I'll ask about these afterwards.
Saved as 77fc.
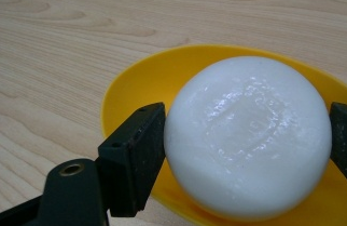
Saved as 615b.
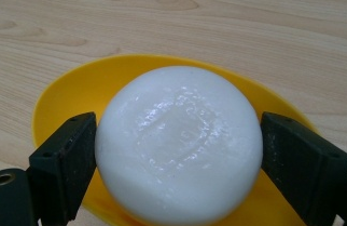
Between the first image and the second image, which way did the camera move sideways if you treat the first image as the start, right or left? right
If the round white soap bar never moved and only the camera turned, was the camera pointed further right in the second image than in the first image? yes
